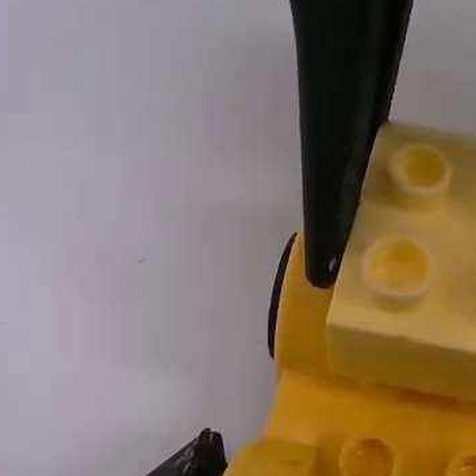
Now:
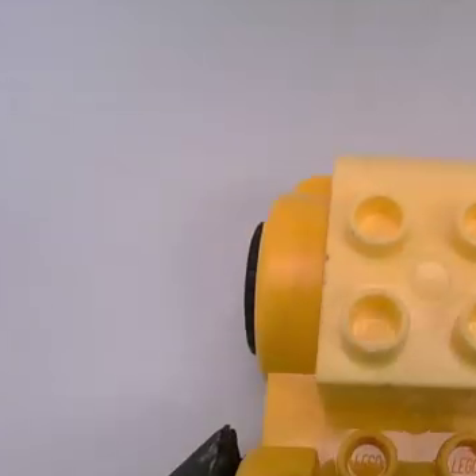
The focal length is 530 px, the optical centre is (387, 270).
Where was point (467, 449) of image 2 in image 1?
moved
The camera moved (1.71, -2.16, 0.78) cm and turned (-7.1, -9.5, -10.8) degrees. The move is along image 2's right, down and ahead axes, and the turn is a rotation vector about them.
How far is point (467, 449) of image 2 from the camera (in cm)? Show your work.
Same point in image 1: it moved, so can't triangulate
Depth ≈ 8.0 cm
